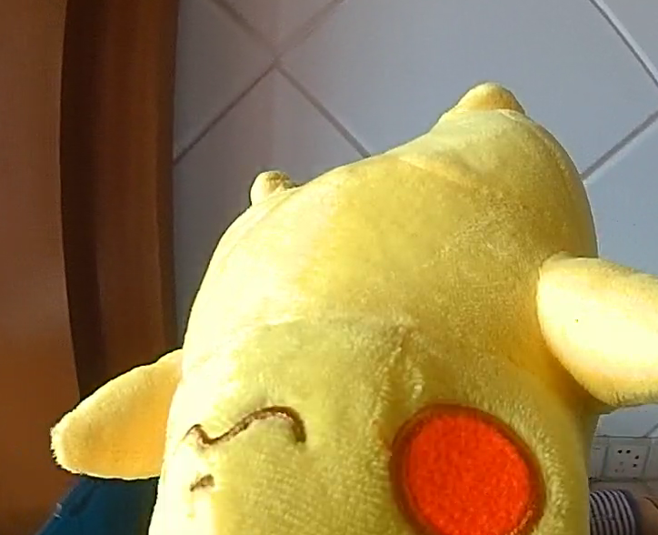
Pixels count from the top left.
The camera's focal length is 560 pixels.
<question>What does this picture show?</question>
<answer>A yellow plush toy that looks like Pikachu is seen upside down and close up, in front of a pale tiled wall with a brown wooden-looking surface on the left.</answer>
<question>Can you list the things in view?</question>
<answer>A yellow plush toy, a tiled wall, a brown wooden-looking surface, a wall socket, some striped fabric and a dark blue object.</answer>
<question>The yellow plush near (380, 499) or the spot at (114, 11), farther from camera?</question>
<answer>spot at (114, 11)</answer>
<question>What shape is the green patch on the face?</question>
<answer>The patch is round, but it is red-orange rather than green.</answer>
<question>Can you tell how far the spot at (618, 378) is from the camera? [m] Number only.</question>
<answer>0.080</answer>
<question>which one closer to camera, the spot at (474, 374) or the spot at (284, 60)?</question>
<answer>spot at (474, 374)</answer>
